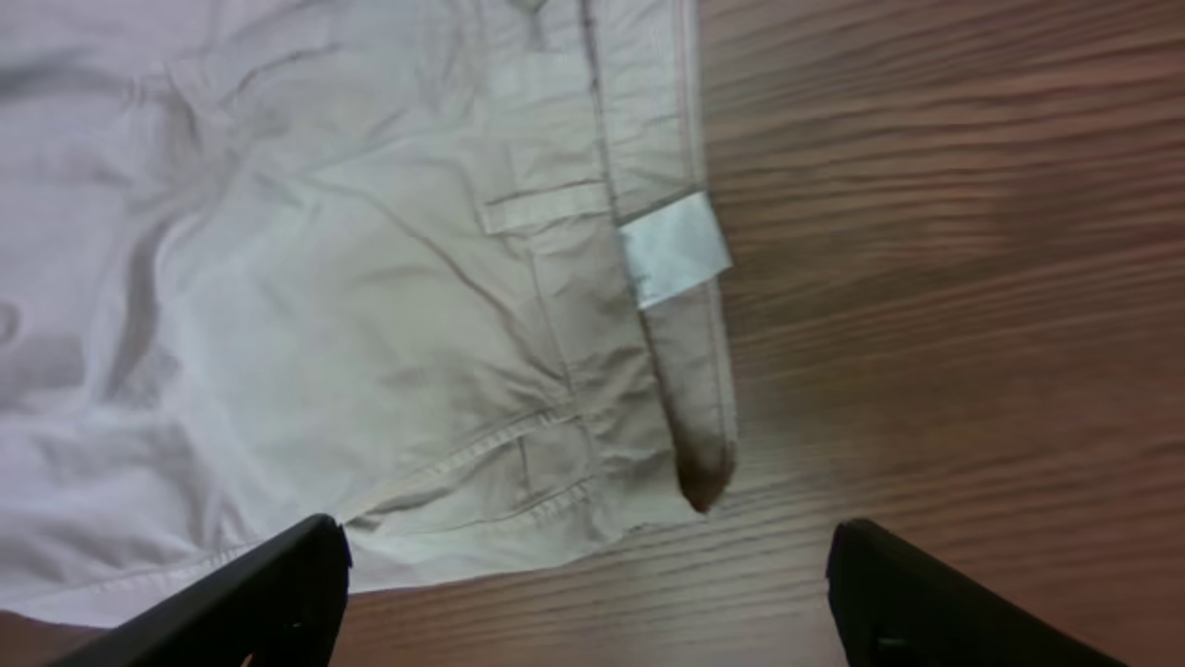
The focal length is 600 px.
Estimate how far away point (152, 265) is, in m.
0.301
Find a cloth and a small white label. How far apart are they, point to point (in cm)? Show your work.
Cloth: pixel (326, 182), depth: about 27.7 cm
Small white label: pixel (676, 251), depth: about 26.4 cm
Offset in the image plane: about 16.4 cm
Depth offset = 27.7 - 26.4 = 1.3 cm
Straight-line distance = sqrt(offset in the image plane^2 + depth offset^2) = sqrt(16.4^2 + 1.3^2) = 16.5 cm
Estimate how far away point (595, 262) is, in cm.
27.0
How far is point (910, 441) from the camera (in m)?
0.272
